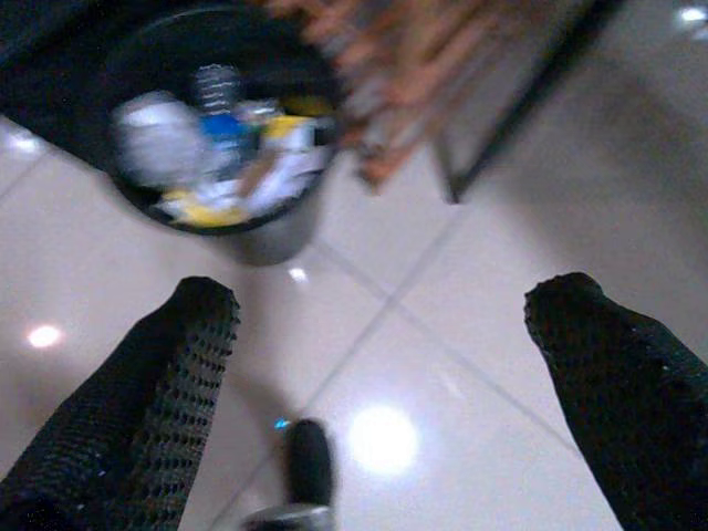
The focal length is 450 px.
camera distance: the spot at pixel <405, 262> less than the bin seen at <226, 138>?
no

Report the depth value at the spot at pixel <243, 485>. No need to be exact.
59 centimeters

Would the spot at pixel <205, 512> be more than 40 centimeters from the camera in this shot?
yes

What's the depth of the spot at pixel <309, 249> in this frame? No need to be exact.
65 centimeters

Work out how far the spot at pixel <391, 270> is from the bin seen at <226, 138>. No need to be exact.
29 centimeters

